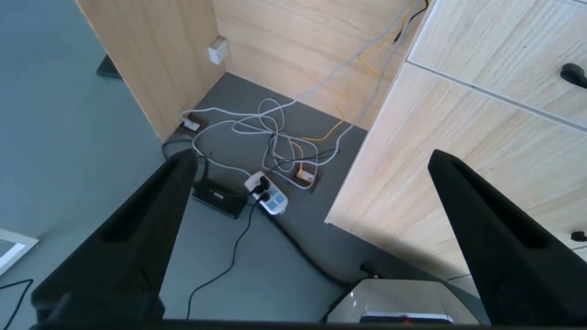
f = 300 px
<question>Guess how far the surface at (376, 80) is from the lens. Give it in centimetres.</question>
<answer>112.2 cm</answer>
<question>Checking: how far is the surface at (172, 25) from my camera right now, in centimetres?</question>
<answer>105.2 cm</answer>
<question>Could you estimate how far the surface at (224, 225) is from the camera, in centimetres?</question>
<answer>114.6 cm</answer>
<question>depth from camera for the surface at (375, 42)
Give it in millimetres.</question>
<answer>1009 mm</answer>
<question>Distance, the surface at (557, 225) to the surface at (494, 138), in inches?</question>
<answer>10.5 in</answer>
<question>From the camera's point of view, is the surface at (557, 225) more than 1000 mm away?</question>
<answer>no</answer>
